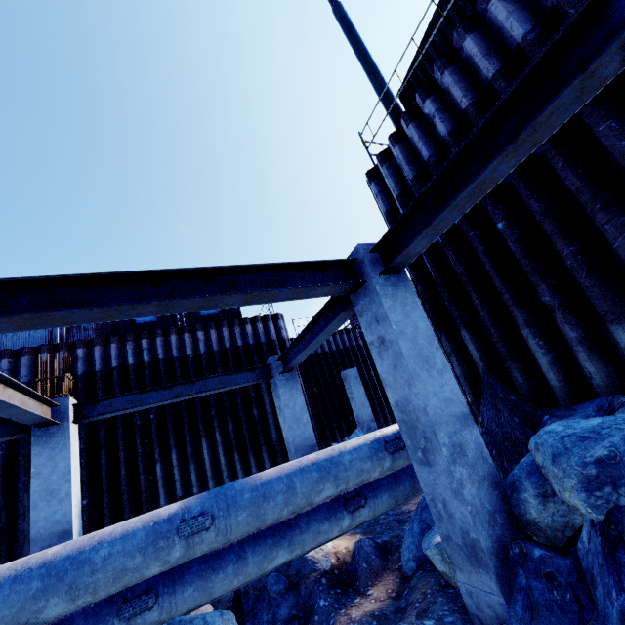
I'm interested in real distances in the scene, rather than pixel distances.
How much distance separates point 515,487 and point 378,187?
6.35 meters

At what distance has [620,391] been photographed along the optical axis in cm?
393

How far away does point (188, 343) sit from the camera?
1241 centimetres

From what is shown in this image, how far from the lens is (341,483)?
479cm

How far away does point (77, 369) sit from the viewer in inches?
422

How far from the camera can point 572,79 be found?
220 cm

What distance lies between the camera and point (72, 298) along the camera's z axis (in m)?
2.96

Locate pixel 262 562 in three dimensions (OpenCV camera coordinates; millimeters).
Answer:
(-723, 3601, 4492)

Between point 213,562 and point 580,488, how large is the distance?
4.43 metres

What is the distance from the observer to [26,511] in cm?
888

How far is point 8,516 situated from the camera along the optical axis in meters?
8.76

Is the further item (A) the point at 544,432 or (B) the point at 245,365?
(B) the point at 245,365

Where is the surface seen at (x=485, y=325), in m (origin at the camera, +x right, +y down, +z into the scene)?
(2.97, 0.23, 5.36)

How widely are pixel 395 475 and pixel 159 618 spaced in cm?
401

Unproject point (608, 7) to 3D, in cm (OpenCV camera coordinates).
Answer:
(189, -195, 200)

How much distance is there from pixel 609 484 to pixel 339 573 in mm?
5032

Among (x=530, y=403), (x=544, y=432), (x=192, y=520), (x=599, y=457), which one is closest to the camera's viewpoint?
(x=599, y=457)

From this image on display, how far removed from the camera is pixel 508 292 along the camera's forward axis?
4.96 metres

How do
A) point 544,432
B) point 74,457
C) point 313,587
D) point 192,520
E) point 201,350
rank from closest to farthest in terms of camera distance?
point 544,432 → point 192,520 → point 313,587 → point 74,457 → point 201,350

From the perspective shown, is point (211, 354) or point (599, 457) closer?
point (599, 457)

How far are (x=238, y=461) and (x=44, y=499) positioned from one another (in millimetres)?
6280

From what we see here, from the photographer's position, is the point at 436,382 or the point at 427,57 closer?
the point at 436,382

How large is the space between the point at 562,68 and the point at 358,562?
7.07 metres
